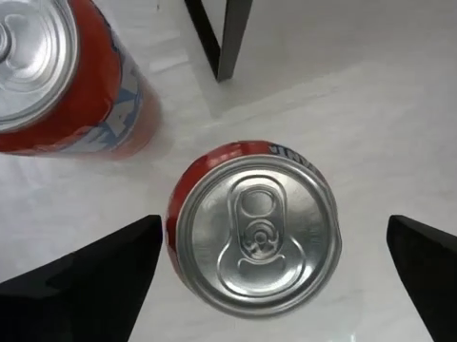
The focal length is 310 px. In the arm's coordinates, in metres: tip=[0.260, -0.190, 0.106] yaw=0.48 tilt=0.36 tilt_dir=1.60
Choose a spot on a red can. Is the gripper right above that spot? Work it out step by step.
Red can: at (257, 228)
Spot straight below the gripper: (272, 227)
Gap right in the image ≈ -0.006 m
Gap up in the image ≈ 0.001 m
Image right, in the arm's axes = (cos(yaw), sin(yaw)) = (cos(0.48), sin(0.48)) = (0.887, 0.462)
Image up, in the arm's axes = (-sin(yaw), cos(yaw)) = (-0.462, 0.887)
Move = gap right · image right + gap up · image up = -0.006 · (0.887, 0.462) + 0.001 · (-0.462, 0.887) = (-0.006, -0.002) m
Goal = tip + move = (0.260, -0.190) + (-0.006, -0.002) = (0.254, -0.192) m
Distance to move = √((-0.006)² + (-0.002)²) = 0.006 m
Lined up (within 0.02 m)? 0.006 < 0.02, so yes
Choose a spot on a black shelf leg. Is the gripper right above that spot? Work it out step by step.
Black shelf leg: at (227, 41)
Spot straight below the gripper: (272, 227)
Gap right in the image ≈ -0.011 m
Gap up in the image ≈ 0.082 m
Image right, in the arm's axes = (cos(yaw), sin(yaw)) = (cos(0.48), sin(0.48)) = (0.887, 0.462)
Image up, in the arm's axes = (-sin(yaw), cos(yaw)) = (-0.462, 0.887)
Move = gap right · image right + gap up · image up = -0.011 · (0.887, 0.462) + 0.082 · (-0.462, 0.887) = (-0.048, 0.068) m
Goal = tip + move = (0.260, -0.190) + (-0.048, 0.068) = (0.212, -0.122) m
Distance to move = √((-0.048)² + 0.068²) = 0.083 m
Lined up (within 0.02 m)? 0.083 ≥ 0.02, so no
